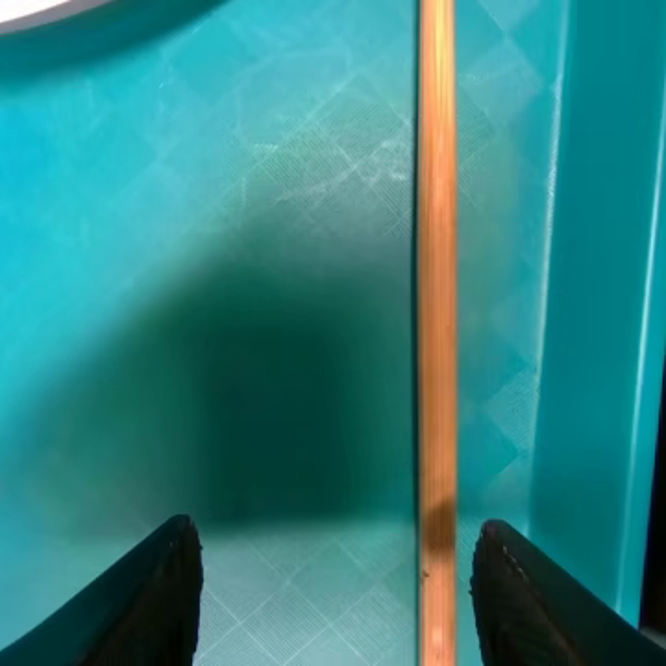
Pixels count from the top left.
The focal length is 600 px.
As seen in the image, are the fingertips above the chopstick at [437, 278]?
No.

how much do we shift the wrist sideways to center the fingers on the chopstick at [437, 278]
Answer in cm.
Should be 1.9 centimetres to the right.

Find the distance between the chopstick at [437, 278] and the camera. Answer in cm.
Approximately 11.3 centimetres.

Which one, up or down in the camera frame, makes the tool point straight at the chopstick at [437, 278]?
Up, toward the chopstick at [437, 278].

